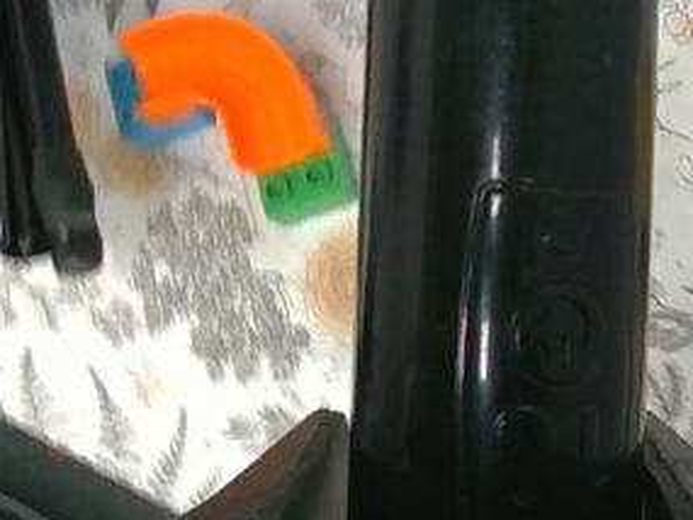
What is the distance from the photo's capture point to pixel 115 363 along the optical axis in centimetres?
42.9

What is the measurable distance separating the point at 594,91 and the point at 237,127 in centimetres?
28.8

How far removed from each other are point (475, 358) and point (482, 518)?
1.6 centimetres

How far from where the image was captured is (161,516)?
0.419 m

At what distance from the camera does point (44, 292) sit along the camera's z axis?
1.453ft

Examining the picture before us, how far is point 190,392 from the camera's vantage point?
0.418m

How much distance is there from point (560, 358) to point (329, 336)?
29.9 cm

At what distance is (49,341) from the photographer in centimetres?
44.0

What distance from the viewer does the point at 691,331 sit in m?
0.360

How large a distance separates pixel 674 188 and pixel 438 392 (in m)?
0.286

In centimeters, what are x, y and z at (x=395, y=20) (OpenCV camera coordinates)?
(0.5, -2.5, 11.3)

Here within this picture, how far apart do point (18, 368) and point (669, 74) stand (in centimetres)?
28.1

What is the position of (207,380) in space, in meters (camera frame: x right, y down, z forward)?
(-0.052, 0.047, 0.416)

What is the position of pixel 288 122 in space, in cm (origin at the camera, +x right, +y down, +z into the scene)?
(-1.9, -4.8, 38.0)

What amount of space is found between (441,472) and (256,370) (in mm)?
308

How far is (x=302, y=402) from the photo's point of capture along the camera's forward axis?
0.403 metres

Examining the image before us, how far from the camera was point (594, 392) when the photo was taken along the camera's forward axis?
0.350 feet

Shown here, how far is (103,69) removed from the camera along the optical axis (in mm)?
447
